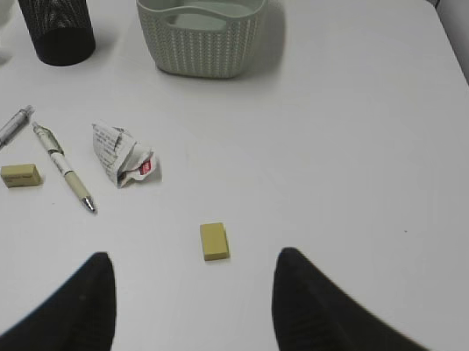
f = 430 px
Is the gripper lined up with the basket near (207,38) to within 20 mm? Answer in JSON.

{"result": false}

Is the gripper lined up with the yellow eraser near (212,232) to within 48 mm? Answer in JSON.

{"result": false}

The silver pen near (3,136) is on the left or the right of the end effector? Answer in JSON.

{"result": "left"}

Along the gripper's pointing direction, would the silver pen near (3,136) lie beyond a 600 mm advance? Answer in JSON.

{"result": false}

